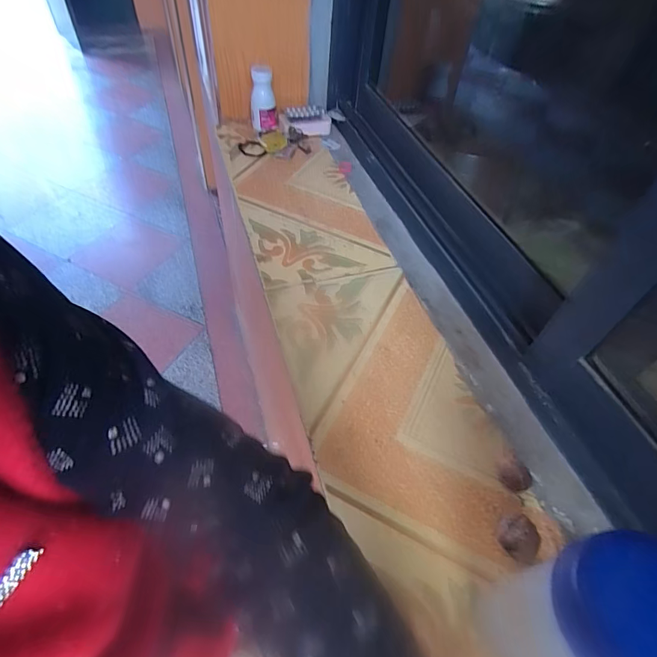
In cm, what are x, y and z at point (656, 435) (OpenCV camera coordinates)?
(29.6, 9.6, 37.0)

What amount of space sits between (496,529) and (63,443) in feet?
1.233

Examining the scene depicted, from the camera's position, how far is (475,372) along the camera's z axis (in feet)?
1.665

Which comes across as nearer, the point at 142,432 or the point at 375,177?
the point at 142,432

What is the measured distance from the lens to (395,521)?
0.392 m

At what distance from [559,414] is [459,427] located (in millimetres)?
108

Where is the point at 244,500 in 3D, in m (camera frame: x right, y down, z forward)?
(-0.046, 0.095, 0.225)

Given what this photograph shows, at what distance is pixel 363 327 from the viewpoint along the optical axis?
540 mm

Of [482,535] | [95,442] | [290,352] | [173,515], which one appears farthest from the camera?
[290,352]

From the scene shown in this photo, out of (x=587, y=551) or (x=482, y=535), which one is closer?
(x=587, y=551)

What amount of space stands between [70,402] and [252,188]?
0.626 metres

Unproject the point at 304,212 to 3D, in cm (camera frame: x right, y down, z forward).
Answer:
(-4.2, -20.0, 70.8)

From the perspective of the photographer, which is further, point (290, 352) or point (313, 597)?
point (290, 352)

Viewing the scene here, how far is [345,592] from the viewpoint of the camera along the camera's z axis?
0.733ft

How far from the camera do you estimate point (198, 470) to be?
216mm

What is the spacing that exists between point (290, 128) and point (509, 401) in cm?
69.5

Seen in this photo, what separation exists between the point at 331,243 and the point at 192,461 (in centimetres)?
49.2

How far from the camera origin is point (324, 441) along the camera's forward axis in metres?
0.435

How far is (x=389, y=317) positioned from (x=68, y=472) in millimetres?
428

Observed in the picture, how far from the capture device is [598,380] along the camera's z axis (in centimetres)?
39.9

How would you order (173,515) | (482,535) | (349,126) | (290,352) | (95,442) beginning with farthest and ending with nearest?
1. (349,126)
2. (290,352)
3. (482,535)
4. (173,515)
5. (95,442)

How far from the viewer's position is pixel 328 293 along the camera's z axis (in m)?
0.582

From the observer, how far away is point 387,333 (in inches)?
21.10
